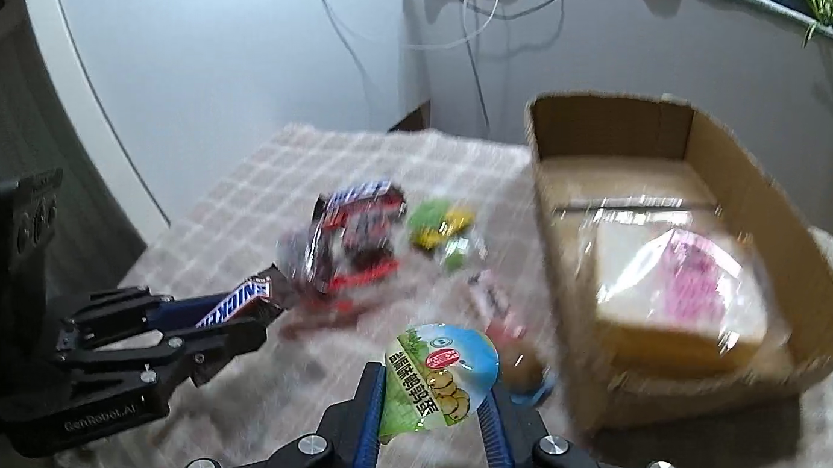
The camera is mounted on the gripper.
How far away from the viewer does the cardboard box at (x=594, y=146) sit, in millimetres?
294

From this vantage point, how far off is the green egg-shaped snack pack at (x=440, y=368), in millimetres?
106

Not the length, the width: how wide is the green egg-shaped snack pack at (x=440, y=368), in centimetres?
3.2

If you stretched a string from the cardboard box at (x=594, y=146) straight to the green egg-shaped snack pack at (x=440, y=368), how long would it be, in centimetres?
27.9

